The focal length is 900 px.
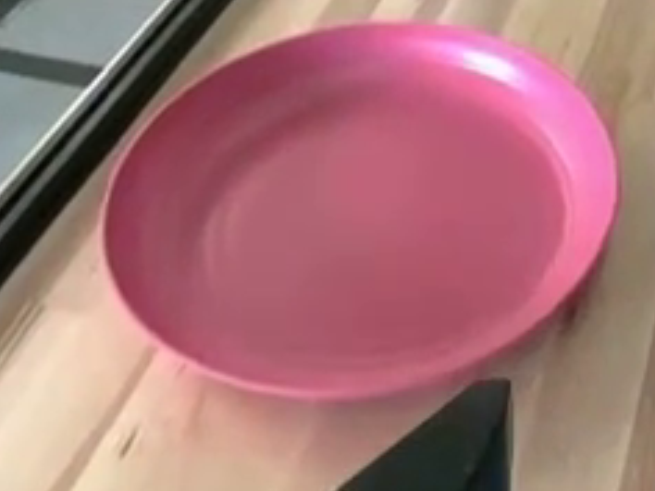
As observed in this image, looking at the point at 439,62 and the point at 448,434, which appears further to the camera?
the point at 439,62

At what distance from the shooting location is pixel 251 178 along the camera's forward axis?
0.509 metres

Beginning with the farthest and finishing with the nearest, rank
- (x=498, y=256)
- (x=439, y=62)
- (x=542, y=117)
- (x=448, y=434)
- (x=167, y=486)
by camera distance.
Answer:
(x=439, y=62), (x=542, y=117), (x=498, y=256), (x=167, y=486), (x=448, y=434)

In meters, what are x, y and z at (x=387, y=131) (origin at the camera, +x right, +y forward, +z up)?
(0.035, 0.515, 0.064)

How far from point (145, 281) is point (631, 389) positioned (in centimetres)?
23.2

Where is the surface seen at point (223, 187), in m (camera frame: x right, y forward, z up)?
(-0.052, 0.506, 0.030)

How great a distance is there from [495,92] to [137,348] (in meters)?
0.231

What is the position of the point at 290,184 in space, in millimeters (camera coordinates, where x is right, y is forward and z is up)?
(-17, 503, 32)

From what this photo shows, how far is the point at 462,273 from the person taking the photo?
43.8cm

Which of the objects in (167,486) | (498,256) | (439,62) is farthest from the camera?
(439,62)

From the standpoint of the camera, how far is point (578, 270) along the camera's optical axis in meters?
0.394

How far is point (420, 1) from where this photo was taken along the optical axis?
1.992 feet

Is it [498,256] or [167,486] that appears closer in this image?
[167,486]

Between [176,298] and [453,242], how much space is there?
0.439 feet

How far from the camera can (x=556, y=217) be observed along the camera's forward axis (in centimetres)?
44.6

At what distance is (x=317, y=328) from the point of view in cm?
43.3

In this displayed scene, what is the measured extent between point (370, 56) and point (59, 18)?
187.0 centimetres

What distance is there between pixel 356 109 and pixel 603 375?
0.222 metres

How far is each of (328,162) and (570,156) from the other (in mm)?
132

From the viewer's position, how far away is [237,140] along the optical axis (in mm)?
523

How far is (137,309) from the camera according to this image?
0.429 metres

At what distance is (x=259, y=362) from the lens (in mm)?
419
